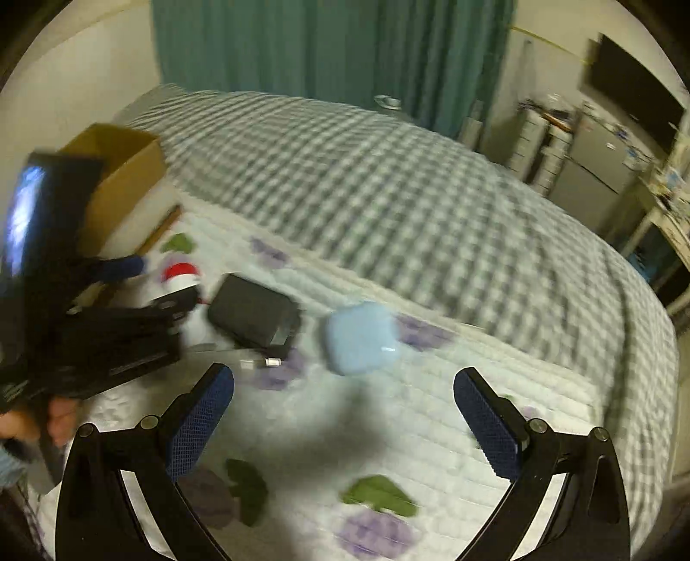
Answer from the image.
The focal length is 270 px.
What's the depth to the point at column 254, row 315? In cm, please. 17.4 centimetres.
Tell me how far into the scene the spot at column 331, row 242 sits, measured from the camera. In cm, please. 22.3 centimetres.
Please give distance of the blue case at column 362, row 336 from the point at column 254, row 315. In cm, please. 7.5 centimetres.
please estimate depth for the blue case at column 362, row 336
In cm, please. 17.7 centimetres.
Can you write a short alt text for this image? Dark gripper fingers above a bed with a floral cover, where a hand-held device reaches towards a few small objects.
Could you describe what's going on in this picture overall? A bed with a white floral cover and a grey-and-white checked cloth is seen from above, with a few small items on it, including a black case-like object and a light blue one. A hand at the left holds a dark gripper-like device near a small red-and-white item, and two more dark gripper fingers reach in from the bottom. Behind the bed are green curtains, a dark screen on the wall and some furniture.
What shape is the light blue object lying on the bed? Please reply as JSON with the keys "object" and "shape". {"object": "light blue object", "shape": "square with rounded corners"}
